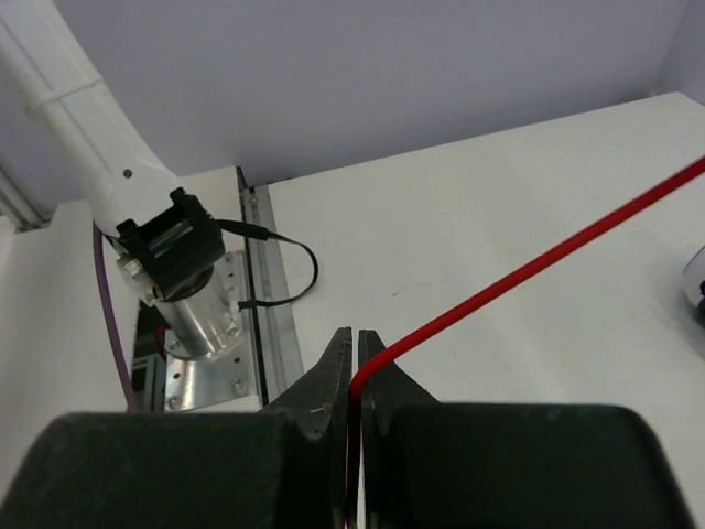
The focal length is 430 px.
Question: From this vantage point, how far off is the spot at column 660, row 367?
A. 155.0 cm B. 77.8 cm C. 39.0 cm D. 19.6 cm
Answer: C

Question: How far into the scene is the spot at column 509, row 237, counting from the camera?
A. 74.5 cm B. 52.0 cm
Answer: B

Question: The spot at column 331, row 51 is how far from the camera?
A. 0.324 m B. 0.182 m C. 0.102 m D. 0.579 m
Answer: D

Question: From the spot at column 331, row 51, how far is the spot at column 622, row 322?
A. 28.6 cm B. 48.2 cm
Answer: B

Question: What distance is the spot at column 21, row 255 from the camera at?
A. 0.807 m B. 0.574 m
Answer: B

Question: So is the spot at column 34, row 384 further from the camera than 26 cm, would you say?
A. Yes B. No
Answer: A

